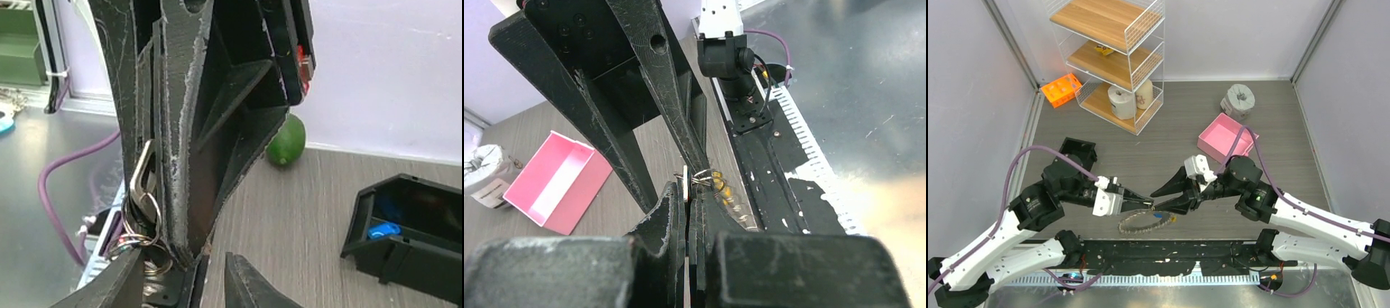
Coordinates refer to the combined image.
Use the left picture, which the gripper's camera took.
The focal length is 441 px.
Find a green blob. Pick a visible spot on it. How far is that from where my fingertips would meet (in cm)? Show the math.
Where the fingertips would meet: at (181, 262), depth ≈ 14.9 cm
Green blob: at (286, 142), depth ≈ 63.5 cm
Forward = object depth − fingertip depth = 63.5 − 14.9 = 48.6 cm
Right of the fingertips ≈ 14.2 cm
Down from the fingertips ≈ -11.4 cm
Straight-line distance = √(forward² + right² + down²) = √(48.6² + 14.2² + (-11.4)²) = 51.9 cm
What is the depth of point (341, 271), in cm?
52.9
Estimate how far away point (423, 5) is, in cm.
59.3
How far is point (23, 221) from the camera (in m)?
0.57
